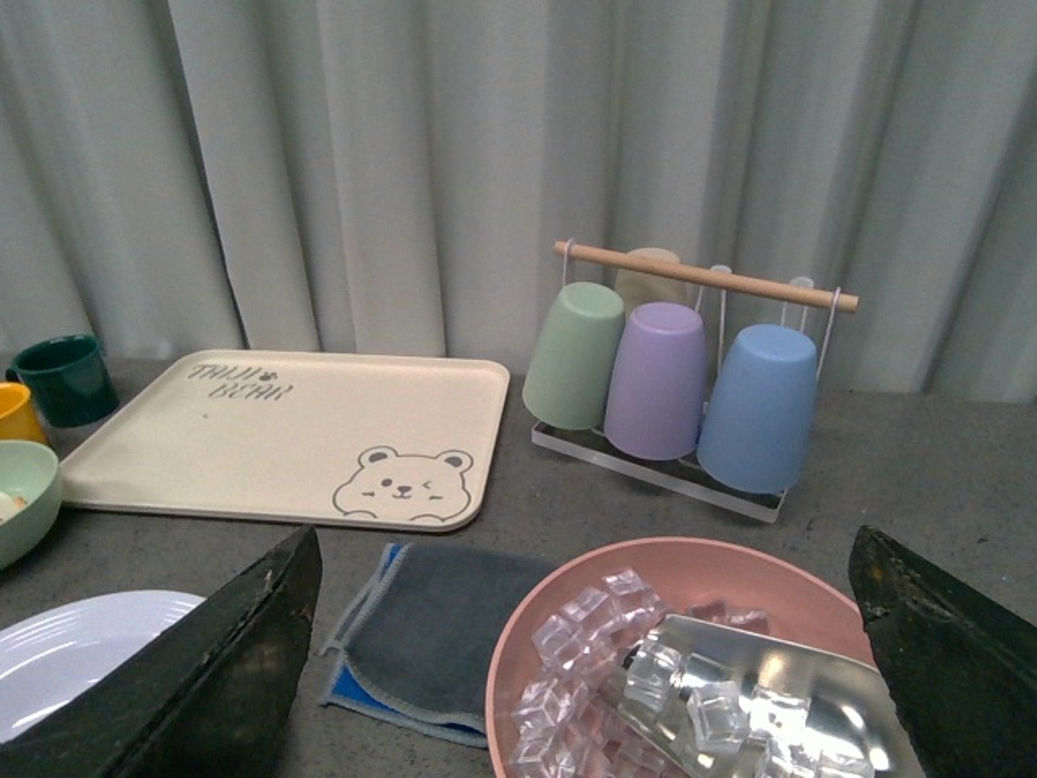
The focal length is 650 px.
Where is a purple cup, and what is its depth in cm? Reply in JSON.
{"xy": [657, 389], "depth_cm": 47.8}
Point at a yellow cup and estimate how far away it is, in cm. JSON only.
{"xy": [20, 425], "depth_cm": 56.4}
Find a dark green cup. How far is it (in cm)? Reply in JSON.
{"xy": [62, 371], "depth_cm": 62.3}
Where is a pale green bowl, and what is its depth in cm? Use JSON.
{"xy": [29, 474], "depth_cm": 52.4}
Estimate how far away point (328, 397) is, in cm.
68.5
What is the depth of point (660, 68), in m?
0.58
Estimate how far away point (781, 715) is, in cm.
28.9
